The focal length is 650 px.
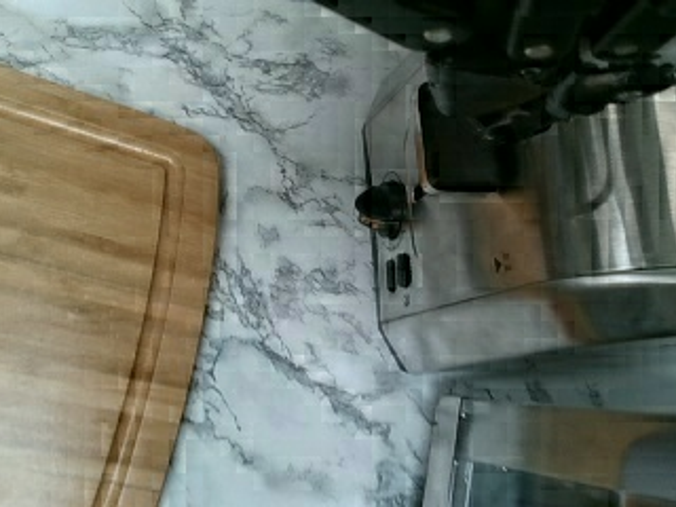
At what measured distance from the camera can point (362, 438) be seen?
1.139 feet

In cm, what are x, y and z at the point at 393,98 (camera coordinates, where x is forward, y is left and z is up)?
(31.5, -2.7, 7.6)

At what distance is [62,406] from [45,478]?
0.03 meters

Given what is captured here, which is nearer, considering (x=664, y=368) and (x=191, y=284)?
(x=191, y=284)

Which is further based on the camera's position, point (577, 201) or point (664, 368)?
point (664, 368)

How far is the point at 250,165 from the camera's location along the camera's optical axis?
358 mm

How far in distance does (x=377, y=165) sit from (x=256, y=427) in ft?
0.48

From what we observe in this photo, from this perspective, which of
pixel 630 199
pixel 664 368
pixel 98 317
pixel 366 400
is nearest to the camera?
pixel 630 199

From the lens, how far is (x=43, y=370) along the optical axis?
29.4cm

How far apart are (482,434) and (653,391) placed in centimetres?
18.4

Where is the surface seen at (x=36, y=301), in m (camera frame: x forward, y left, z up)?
(0.298, 0.131, -0.021)

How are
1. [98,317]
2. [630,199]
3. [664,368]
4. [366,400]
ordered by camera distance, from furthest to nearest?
1. [664,368]
2. [366,400]
3. [98,317]
4. [630,199]

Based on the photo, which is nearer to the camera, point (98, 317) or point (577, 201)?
point (577, 201)

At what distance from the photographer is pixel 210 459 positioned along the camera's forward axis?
32.3 cm

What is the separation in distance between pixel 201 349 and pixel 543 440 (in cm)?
17.1

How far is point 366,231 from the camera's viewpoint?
1.216ft

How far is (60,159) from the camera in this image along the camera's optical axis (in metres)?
0.31

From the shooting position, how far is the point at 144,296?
1.020 ft

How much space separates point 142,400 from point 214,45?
0.19 meters

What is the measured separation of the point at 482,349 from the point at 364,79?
0.652ft

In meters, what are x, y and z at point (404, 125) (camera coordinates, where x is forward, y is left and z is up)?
(0.305, -0.031, 0.060)

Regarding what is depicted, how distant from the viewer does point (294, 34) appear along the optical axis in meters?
0.38

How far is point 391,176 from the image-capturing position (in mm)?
319
